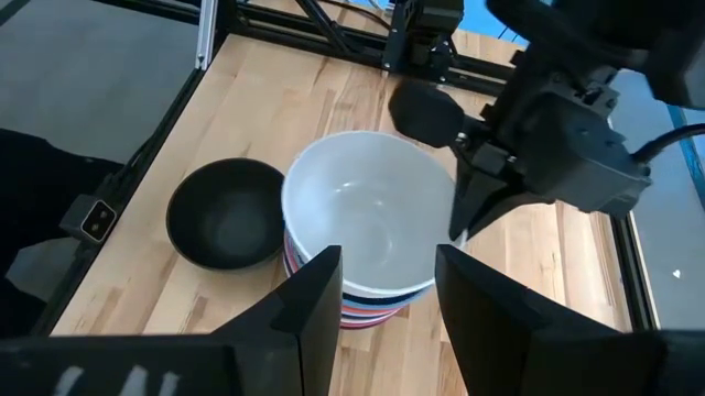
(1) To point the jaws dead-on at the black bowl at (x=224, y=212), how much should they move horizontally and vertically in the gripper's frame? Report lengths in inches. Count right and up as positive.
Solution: [-7.6, -5.1]
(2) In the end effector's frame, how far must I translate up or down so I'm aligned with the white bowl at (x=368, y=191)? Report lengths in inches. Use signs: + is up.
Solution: -2.2
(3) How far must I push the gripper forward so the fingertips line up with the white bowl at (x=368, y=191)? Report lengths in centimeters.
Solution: 22.4
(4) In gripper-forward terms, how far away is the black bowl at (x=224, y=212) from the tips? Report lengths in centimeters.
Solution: 34.6
